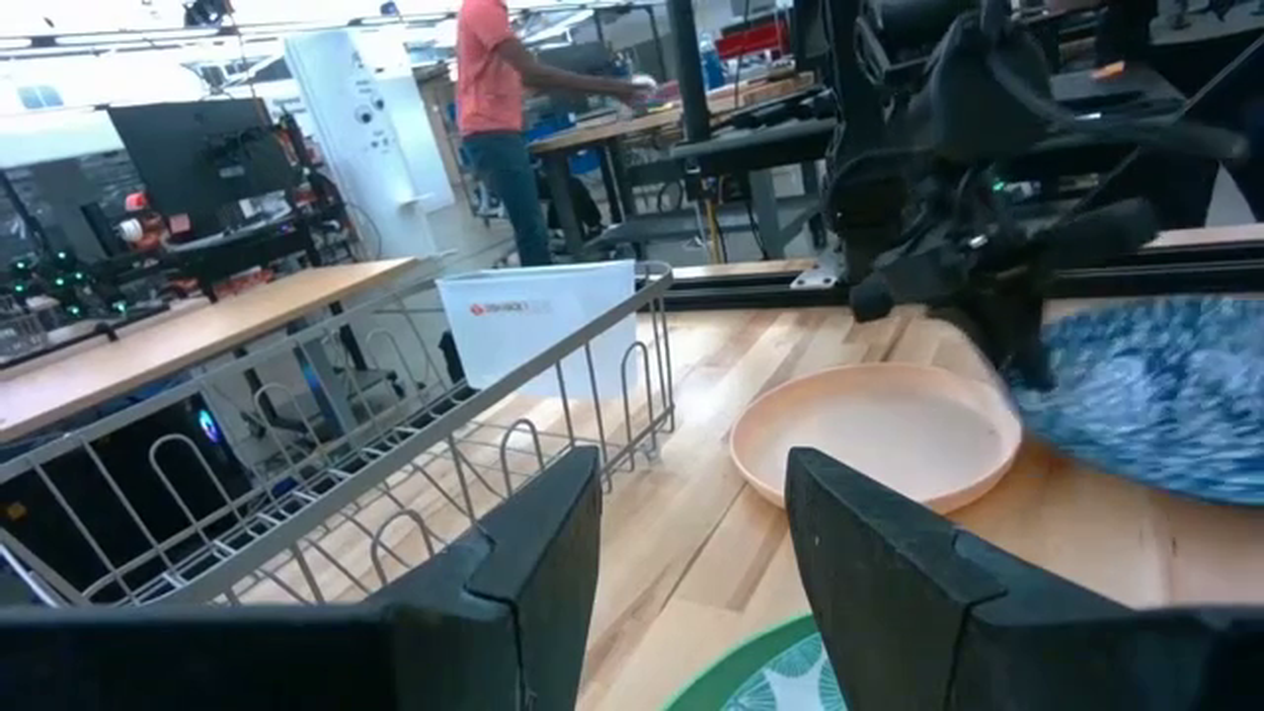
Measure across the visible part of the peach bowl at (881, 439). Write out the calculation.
Actual size ≈ 19.0 cm
Edges: (731, 430), (1021, 441)
Size in the image = √((1021 − 731)² + (441 − 430)²) = 290 px
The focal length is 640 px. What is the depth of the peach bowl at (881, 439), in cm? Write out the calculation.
Distance = focal length × actual size / size in the image = 640 × 19.0 / 290 = 41.9 cm
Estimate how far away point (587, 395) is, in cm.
50.2
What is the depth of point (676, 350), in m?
0.70
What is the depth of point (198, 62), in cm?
439.7
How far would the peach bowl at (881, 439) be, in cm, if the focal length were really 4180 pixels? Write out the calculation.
Distance = focal length × actual size / size in the image = 4180 × 19.0 / 290 = 273.9 cm
